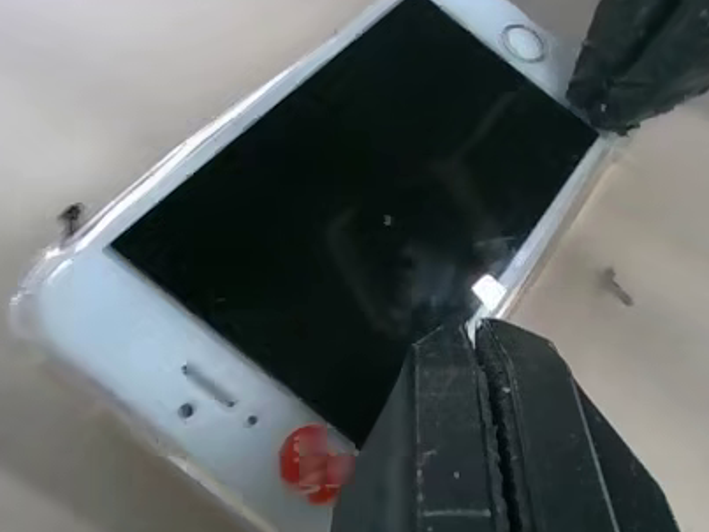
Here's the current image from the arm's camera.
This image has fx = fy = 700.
Input: Tell me which of the surface at (481, 467) and the surface at (590, 314) sits nearer to the lens.
a) the surface at (590, 314)
b) the surface at (481, 467)
Output: b
Input: Now find how far the surface at (481, 467) is from the surface at (99, 268).
a) 7 cm
b) 12 cm
Output: a
Input: Range to the surface at (454, 478)?
a) 12 cm
b) 23 cm
c) 6 cm
d) 3 cm
Output: c
Input: What depth would a depth sensor at the camera report for the surface at (632, 342)?
a) 12 cm
b) 9 cm
c) 18 cm
d) 26 cm
Output: a
Input: Is the surface at (477, 7) farther from the camera than the surface at (99, 268), or is it the other way around?
a) the surface at (477, 7)
b) the surface at (99, 268)
Output: a
Input: What is the depth value of the surface at (558, 273)?
a) 21 cm
b) 13 cm
c) 8 cm
Output: b
